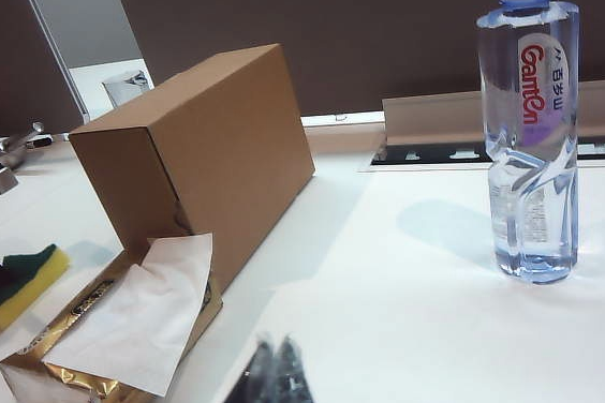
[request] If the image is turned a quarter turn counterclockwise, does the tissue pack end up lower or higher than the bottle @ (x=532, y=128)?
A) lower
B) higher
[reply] A
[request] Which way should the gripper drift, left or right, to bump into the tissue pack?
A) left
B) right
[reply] A
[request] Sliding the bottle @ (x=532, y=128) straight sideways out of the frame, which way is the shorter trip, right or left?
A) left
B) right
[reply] B
